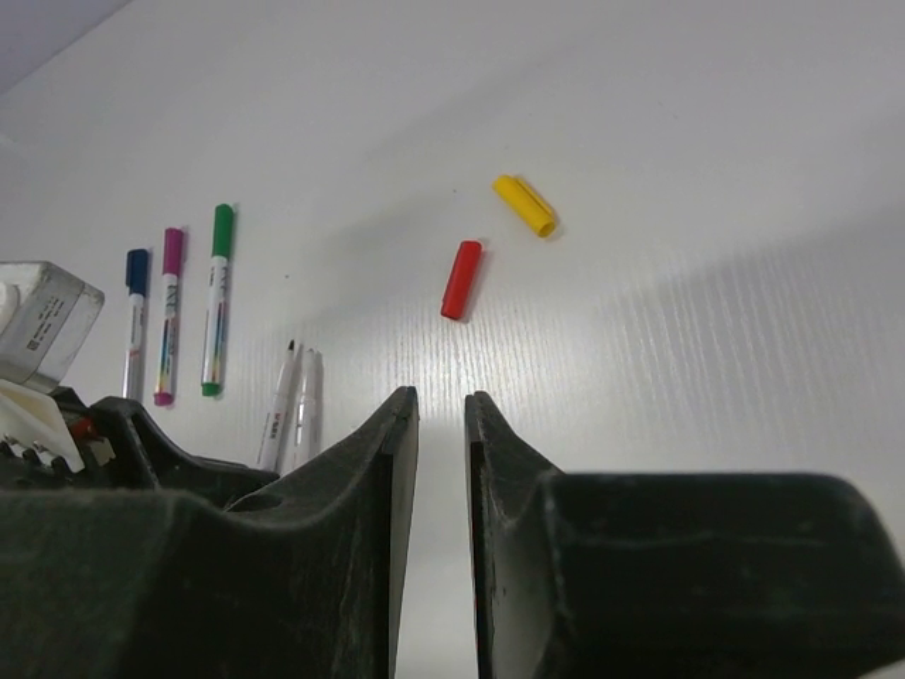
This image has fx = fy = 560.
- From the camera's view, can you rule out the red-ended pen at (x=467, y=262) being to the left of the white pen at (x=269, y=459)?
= yes
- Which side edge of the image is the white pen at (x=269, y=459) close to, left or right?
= left
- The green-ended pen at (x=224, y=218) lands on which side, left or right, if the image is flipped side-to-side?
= right
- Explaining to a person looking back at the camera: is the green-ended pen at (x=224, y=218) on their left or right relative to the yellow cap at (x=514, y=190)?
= right
